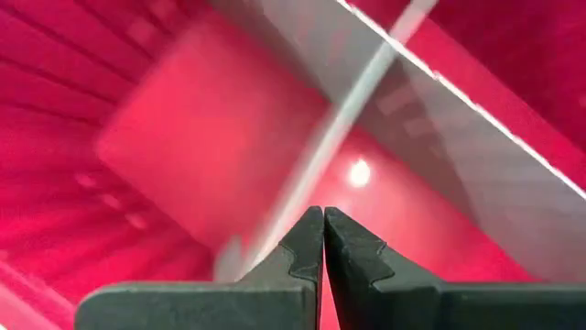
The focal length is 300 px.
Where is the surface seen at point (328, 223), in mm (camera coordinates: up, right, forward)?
(-17, 10, 90)

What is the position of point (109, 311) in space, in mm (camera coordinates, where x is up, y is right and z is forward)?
(-17, -23, 36)

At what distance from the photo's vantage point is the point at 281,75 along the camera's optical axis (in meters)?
0.272

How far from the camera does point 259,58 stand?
27.1cm

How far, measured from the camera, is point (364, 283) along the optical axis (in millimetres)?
60

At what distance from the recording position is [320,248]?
0.073m

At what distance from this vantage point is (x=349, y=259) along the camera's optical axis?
0.229 ft

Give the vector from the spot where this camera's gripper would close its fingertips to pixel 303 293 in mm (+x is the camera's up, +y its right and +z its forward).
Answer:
(4, -9, -74)

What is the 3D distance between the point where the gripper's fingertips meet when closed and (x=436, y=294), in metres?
0.074

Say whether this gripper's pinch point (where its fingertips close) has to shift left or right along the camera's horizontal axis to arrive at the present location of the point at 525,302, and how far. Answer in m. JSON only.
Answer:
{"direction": "right", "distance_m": 0.017}

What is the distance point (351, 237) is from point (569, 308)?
0.154 ft

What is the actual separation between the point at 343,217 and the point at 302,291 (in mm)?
61

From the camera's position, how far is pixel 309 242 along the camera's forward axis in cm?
7.5

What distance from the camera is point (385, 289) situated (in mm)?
52

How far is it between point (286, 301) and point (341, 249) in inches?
1.75

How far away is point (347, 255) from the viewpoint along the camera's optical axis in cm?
7.2

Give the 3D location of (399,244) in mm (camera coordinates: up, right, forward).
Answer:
(-68, 92, 261)

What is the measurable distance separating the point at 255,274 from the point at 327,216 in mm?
40

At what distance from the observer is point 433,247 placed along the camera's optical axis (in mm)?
262
